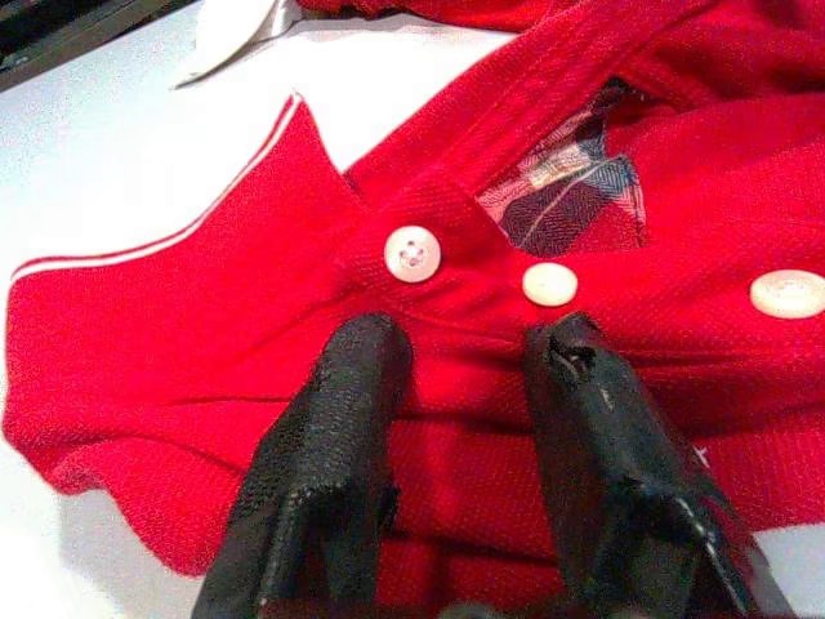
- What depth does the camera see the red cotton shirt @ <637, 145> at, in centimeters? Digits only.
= 12.9
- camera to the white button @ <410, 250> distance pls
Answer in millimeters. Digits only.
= 107
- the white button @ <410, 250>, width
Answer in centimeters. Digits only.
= 1.1
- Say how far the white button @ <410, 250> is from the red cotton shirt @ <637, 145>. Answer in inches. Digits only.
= 2.7
